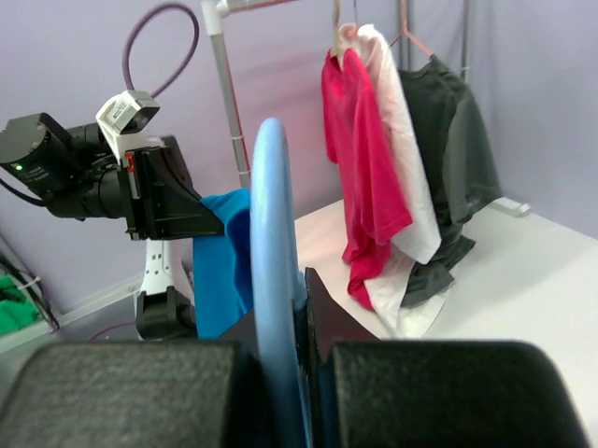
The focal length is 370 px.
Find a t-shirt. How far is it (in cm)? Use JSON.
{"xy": [377, 212], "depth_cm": 52.4}
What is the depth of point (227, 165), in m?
0.872
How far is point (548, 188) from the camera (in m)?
0.761
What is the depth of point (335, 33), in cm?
61.9
